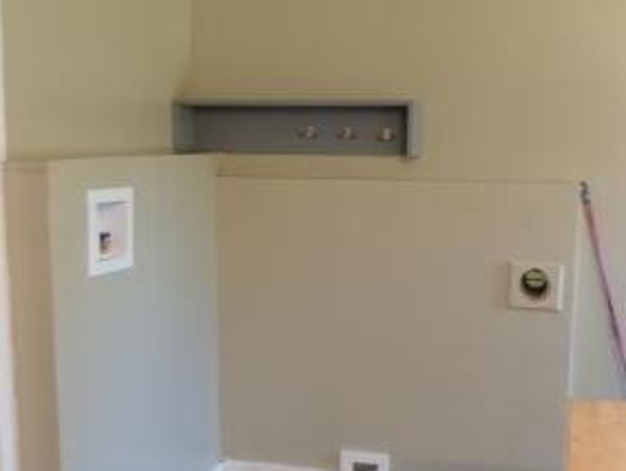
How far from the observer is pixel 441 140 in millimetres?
3633

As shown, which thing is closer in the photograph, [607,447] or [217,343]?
[607,447]

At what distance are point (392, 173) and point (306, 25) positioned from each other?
2.10 ft

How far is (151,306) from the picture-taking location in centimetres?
326

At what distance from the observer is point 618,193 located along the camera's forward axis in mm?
3484

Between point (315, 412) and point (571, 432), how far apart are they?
2040 millimetres

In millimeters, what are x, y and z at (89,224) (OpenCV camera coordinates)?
(-628, -28, 2799)

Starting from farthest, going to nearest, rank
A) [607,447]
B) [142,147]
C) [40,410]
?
1. [142,147]
2. [40,410]
3. [607,447]

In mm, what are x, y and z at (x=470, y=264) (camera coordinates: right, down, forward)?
(574, 107, 3572)

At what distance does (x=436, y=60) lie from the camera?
3621mm

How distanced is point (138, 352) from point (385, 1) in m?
1.56

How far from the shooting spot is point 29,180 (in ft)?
8.62

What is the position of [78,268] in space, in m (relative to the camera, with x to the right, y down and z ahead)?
(-0.65, 0.09, 2.76)

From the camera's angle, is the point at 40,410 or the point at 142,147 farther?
the point at 142,147

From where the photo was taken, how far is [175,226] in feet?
11.3

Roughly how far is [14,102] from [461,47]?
1.64 m

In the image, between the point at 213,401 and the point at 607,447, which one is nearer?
the point at 607,447

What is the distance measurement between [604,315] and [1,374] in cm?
209

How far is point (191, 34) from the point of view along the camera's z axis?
12.7ft

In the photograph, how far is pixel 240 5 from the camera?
381cm

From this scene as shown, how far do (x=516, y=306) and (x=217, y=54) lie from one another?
4.87 feet

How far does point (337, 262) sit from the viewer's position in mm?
3718

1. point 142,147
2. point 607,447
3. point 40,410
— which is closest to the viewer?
point 607,447
